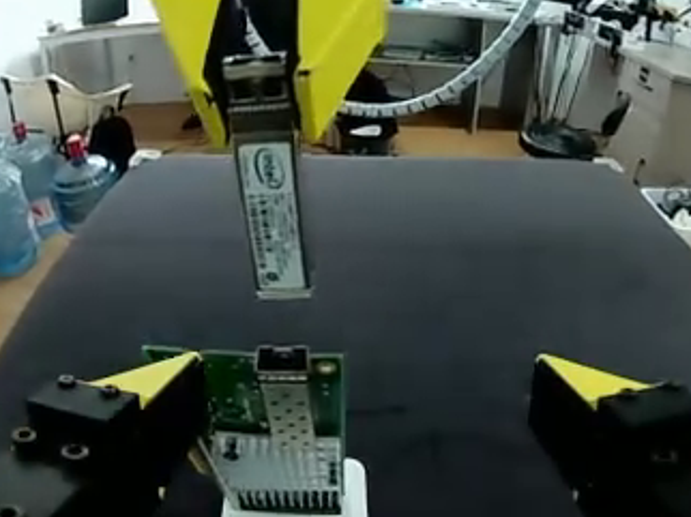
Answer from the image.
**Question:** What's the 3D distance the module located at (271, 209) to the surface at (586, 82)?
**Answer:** That's roughly 2.35 m.

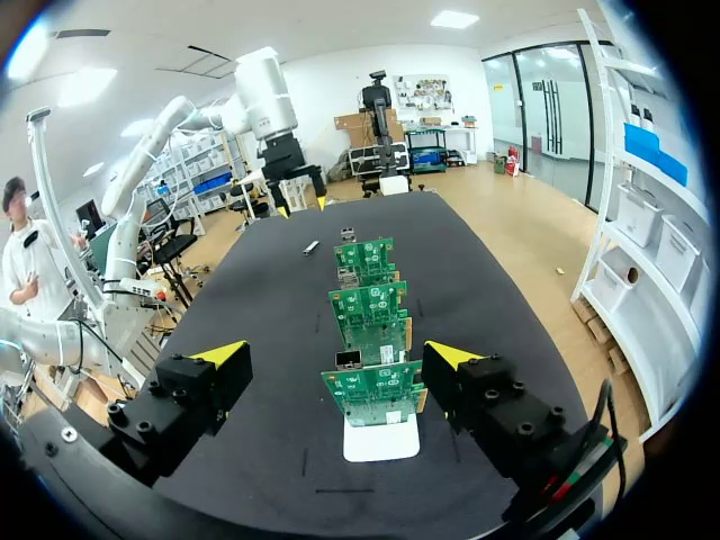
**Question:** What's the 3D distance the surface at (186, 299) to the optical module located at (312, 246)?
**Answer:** That's roughly 1.60 m.

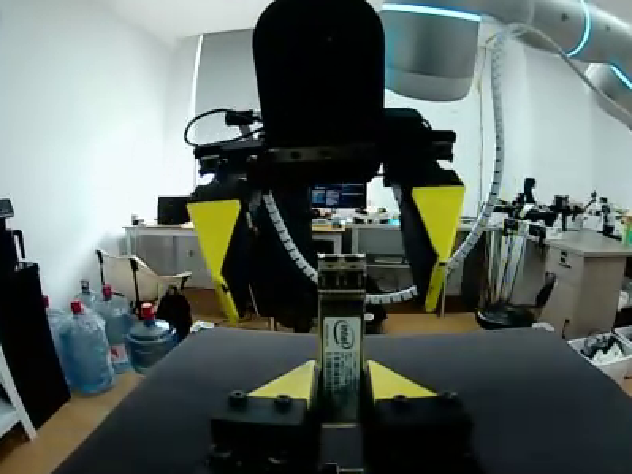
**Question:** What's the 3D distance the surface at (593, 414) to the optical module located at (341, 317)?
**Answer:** That's roughly 0.41 m.

